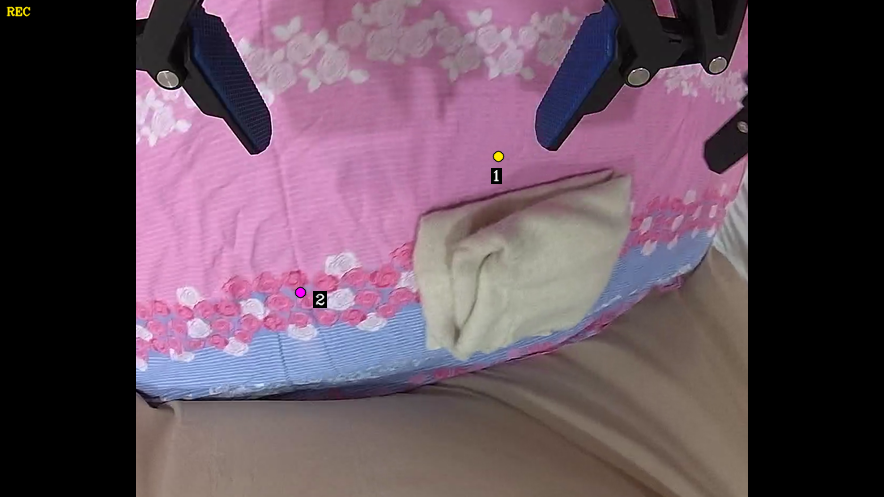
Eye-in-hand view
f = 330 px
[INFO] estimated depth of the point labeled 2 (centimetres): 32
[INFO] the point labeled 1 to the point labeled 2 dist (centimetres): 24
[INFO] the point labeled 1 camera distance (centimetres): 29
